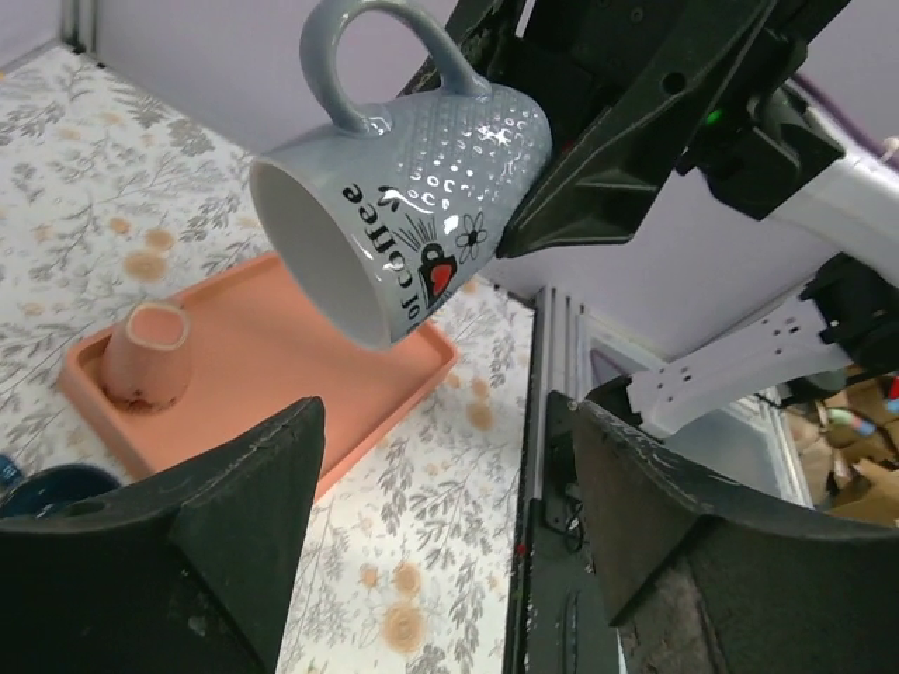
How far is the round dark blue cup at (42, 494) beyond where the jaws currently end, along the gripper axis in mm?
Around 79 millimetres forward.
Is the fingertip distance to the mug at (385, 207) shorter than 100 millimetres? Reply YES or NO.
YES
Could you estimate how far the salmon-pink tray at (267, 351) is from the camera in mm?
Maybe 555 millimetres.
Could you work out how far sideways the hand must move to line up with the salmon-pink tray at (267, 351) in mm?
For the salmon-pink tray at (267, 351): 187 millimetres left.
Give the lateral move that would center the gripper on the round dark blue cup at (42, 494). (Unit: mm)
It comes to 283 millimetres left.
